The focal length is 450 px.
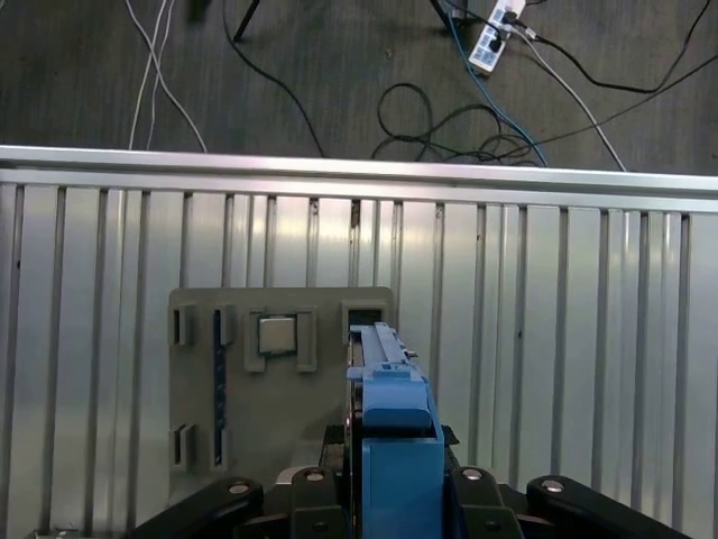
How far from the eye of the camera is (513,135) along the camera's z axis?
128.1 cm

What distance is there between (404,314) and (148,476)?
0.285 meters

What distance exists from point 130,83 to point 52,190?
103.9 cm

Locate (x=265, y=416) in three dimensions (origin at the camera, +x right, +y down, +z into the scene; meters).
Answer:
(-0.084, 0.130, 0.409)

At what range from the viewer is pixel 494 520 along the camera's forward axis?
93 mm

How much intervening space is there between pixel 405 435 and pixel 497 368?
329mm

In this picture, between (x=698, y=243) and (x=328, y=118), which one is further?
(x=328, y=118)

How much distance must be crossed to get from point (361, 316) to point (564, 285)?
0.199 meters

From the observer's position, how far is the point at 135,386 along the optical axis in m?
0.419

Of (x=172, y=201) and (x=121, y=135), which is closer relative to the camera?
(x=172, y=201)

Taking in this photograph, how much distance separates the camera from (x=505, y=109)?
1.282 metres

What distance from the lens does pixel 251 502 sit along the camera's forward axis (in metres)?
0.105

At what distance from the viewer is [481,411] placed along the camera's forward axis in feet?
1.380

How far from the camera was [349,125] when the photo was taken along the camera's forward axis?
4.183ft

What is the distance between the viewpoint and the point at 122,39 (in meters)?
1.274

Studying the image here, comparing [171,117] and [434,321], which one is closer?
[434,321]

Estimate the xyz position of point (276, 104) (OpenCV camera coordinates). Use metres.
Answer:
(-0.229, -0.486, 1.273)

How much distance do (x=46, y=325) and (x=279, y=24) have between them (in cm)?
115.2

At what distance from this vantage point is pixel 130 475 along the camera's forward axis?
1.366 ft

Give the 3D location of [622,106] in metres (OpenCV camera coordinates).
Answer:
(0.783, -0.496, 1.298)

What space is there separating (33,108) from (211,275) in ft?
4.134
